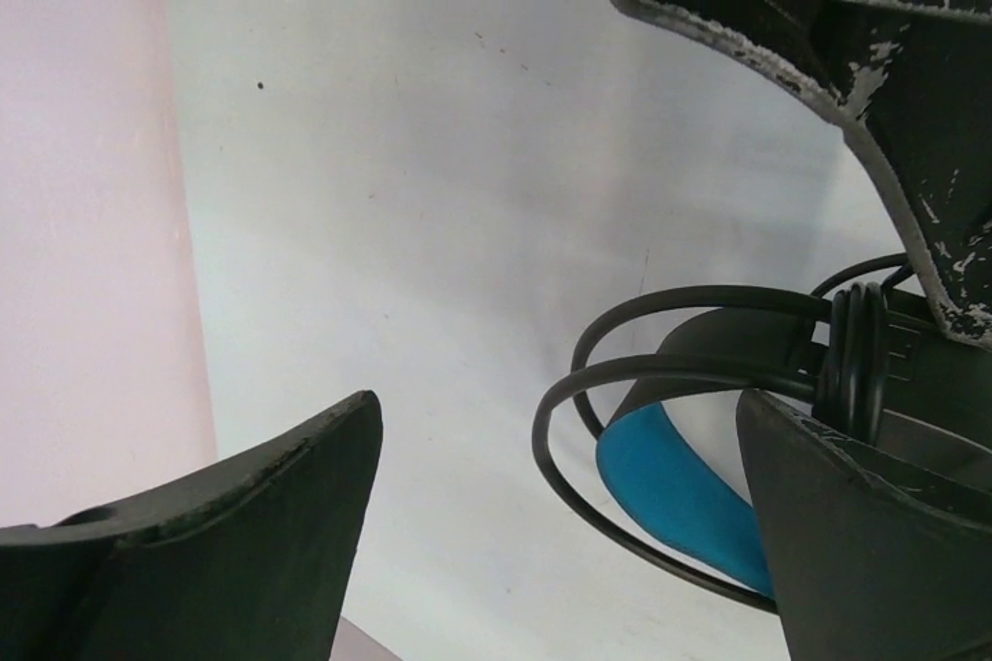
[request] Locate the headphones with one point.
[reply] (671, 489)
